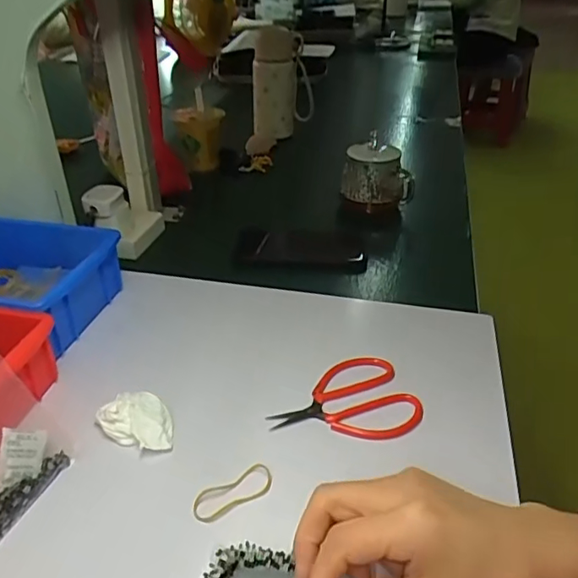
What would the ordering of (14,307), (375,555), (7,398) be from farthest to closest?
(14,307)
(7,398)
(375,555)

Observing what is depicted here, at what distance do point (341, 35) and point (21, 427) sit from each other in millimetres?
1575

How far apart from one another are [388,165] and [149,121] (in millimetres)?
324

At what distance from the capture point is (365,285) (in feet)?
2.006

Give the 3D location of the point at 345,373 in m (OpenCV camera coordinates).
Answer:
(0.047, 0.071, 0.453)

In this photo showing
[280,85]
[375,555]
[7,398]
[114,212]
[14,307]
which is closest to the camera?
[375,555]

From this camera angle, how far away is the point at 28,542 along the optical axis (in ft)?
1.118

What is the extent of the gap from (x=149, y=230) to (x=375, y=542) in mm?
532

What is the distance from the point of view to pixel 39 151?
0.518 m

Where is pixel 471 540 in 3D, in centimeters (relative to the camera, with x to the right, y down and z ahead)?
(9.0, 12.3, 26.5)

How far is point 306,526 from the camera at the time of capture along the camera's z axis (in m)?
0.290

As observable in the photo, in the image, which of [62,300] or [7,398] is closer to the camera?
[7,398]

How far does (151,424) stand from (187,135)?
59.3 cm

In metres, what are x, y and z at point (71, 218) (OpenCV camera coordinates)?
(-0.223, -0.072, 0.554)

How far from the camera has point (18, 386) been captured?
0.366m

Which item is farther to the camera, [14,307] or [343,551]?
[14,307]

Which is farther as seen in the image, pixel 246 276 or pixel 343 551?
pixel 246 276

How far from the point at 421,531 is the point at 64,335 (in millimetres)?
343

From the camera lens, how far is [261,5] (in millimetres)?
2220

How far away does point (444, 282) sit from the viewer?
86.4 centimetres

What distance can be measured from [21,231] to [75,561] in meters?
0.351

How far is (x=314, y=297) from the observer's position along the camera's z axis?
0.560 metres

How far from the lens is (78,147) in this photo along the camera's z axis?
1.007m
